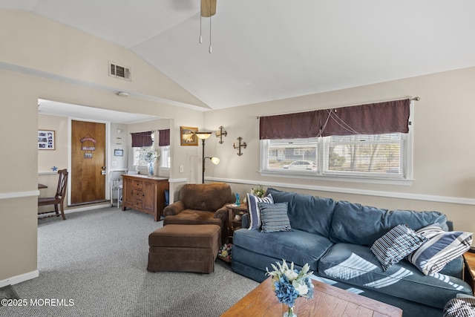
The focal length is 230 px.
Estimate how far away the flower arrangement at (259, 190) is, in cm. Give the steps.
Opposite edges: (250, 191), (266, 191)
Real size ≈ 24.0 cm
Size in pixels = 266 − 250 = 16 px
Depth = focal length × real size / size in pixels = 230 × 24.0 / 16 = 345.0 cm
